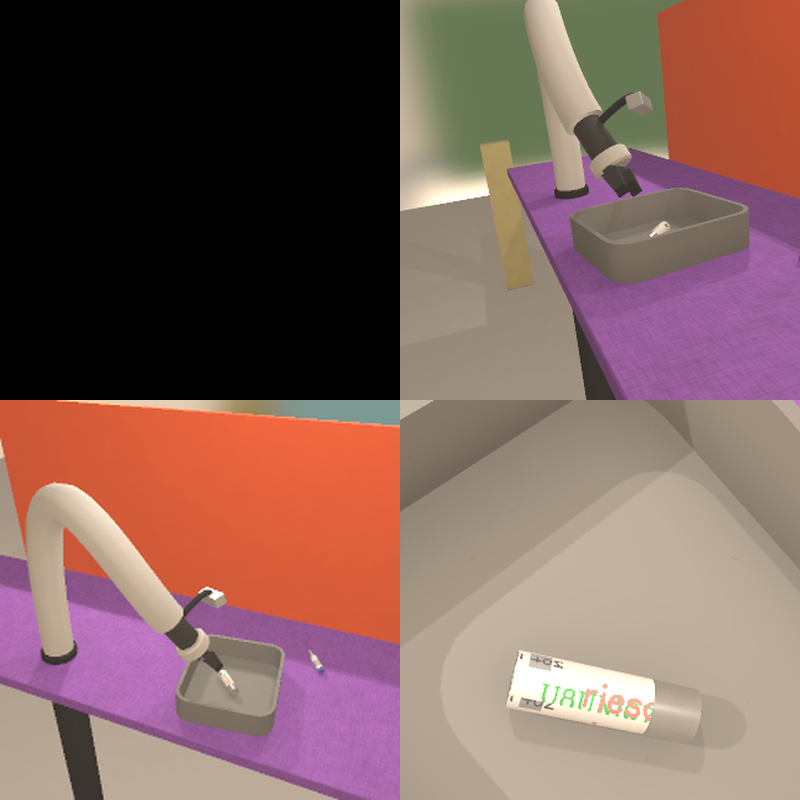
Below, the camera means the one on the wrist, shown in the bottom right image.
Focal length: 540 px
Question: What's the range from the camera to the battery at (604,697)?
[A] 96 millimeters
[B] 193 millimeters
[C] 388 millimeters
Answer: B

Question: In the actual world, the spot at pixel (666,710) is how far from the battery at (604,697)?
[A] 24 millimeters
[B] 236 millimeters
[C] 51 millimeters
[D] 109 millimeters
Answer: A

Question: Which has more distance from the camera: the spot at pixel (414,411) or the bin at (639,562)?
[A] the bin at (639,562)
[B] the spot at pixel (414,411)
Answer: A

